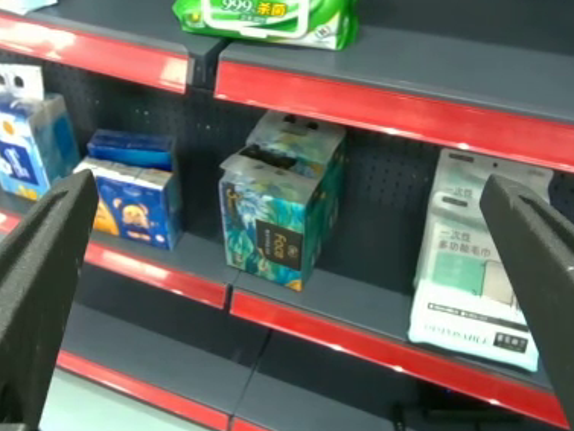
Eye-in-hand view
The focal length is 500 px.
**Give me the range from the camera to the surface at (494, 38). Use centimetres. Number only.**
56.8

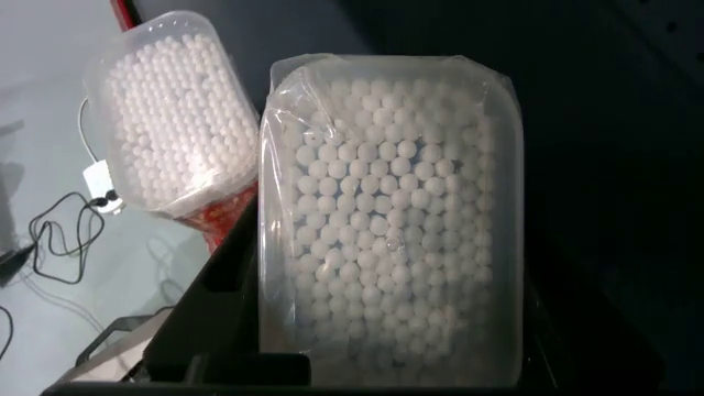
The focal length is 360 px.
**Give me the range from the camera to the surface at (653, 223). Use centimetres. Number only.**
19.1

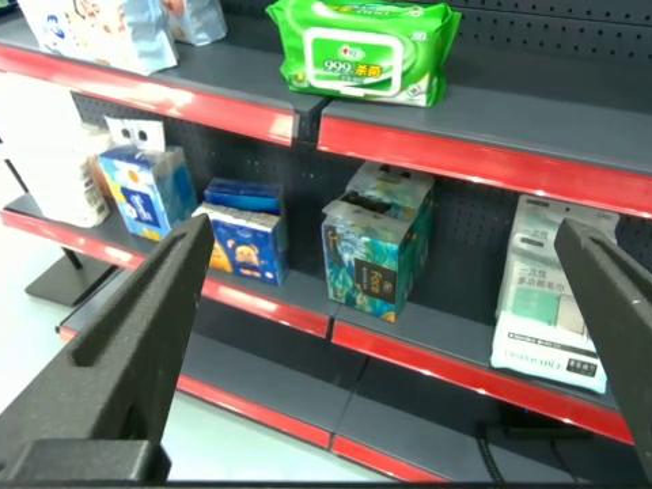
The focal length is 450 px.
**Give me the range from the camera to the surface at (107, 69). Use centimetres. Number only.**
61.9

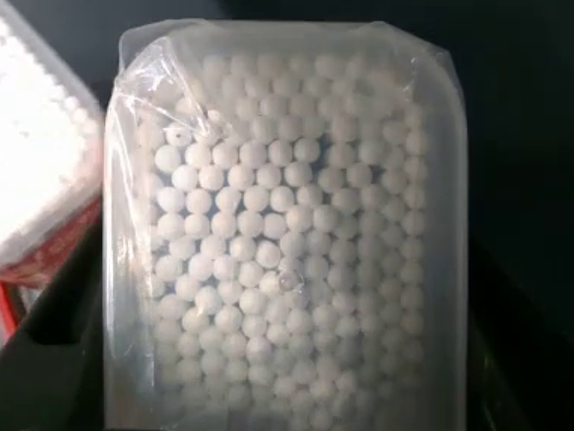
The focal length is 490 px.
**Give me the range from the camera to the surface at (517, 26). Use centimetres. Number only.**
23.5

